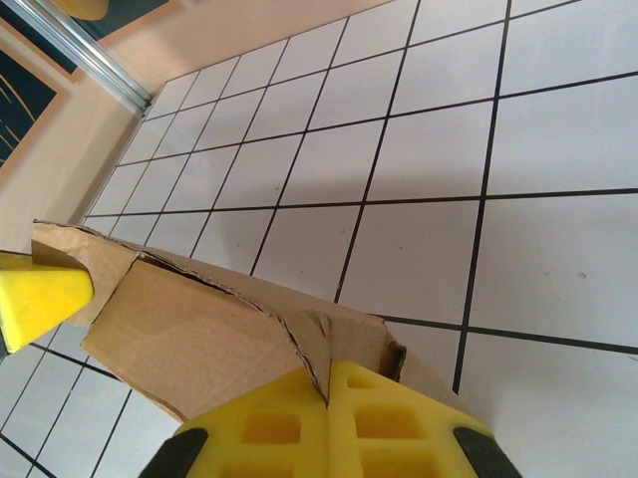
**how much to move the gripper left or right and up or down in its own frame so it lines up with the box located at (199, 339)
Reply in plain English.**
Move the gripper 0.048 metres left and 0.028 metres down.

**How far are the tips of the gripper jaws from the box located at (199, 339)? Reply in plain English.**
About 0.076 metres from the box located at (199, 339).

